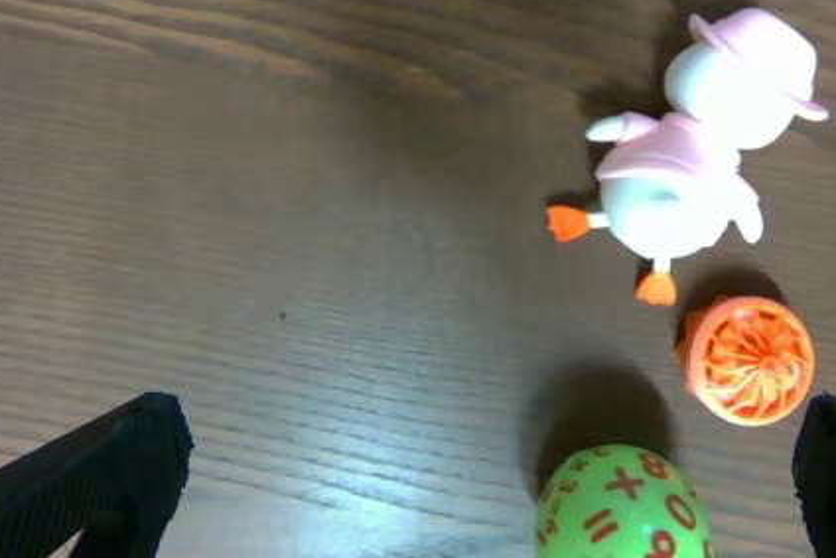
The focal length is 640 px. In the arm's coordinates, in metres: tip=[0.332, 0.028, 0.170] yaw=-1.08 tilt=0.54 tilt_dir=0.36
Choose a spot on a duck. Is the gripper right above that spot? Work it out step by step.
Duck: at (675, 190)
Spot straight below the gripper: (444, 315)
Offset right in the image ≈ 0.082 m
Offset up in the image ≈ 0.050 m
Image right, in the arm's axes = (cos(yaw), sin(yaw)) = (cos(-1.08), sin(-1.08)) = (0.471, -0.882)
Image up, in the arm's axes = (-sin(yaw), cos(yaw)) = (0.882, 0.471)
Move = offset right × image right + offset up × image up = 0.082 × (0.471, -0.882) + 0.050 × (0.882, 0.471) = (0.083, -0.049) m
Goal = tip + move = (0.332, 0.028) + (0.083, -0.049) = (0.415, -0.021) m
Distance to move = √(0.083² + (-0.049)²) = 0.096 m
Lined up (within 0.02 m)? 0.096 ≥ 0.02, so no
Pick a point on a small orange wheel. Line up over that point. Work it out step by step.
Small orange wheel: at (744, 349)
Spot straight below the gripper: (444, 315)
Offset right in the image ≈ 0.120 m
Offset up in the image ≈ -0.012 m
Image right, in the arm's axes = (cos(yaw), sin(yaw)) = (cos(-1.08), sin(-1.08)) = (0.471, -0.882)
Image up, in the arm's axes = (-sin(yaw), cos(yaw)) = (0.882, 0.471)
Move = offset right × image right + offset up × image up = 0.120 × (0.471, -0.882) + (-0.012) × (0.882, 0.471) = (0.046, -0.111) m
Goal = tip + move = (0.332, 0.028) + (0.046, -0.111) = (0.378, -0.083) m
Distance to move = √(0.046² + (-0.111)²) = 0.120 m
Already lined up (within 0.02 m)? 0.120 ≥ 0.02, so no
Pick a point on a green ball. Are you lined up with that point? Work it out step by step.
Green ball: at (622, 509)
Spot straight below the gripper: (444, 315)
Offset right in the image ≈ 0.060 m
Offset up in the image ≈ -0.062 m
Image right, in the arm's axes = (cos(yaw), sin(yaw)) = (cos(-1.08), sin(-1.08)) = (0.471, -0.882)
Image up, in the arm's axes = (-sin(yaw), cos(yaw)) = (0.882, 0.471)
Move = offset right × image right + offset up × image up = 0.060 × (0.471, -0.882) + (-0.062) × (0.882, 0.471) = (-0.026, -0.082) m
Goal = tip + move = (0.332, 0.028) + (-0.026, -0.082) = (0.306, -0.054) m
Distance to move = √((-0.026)² + (-0.082)²) = 0.086 m
Lined up (within 0.02 m)? 0.086 ≥ 0.02, so no
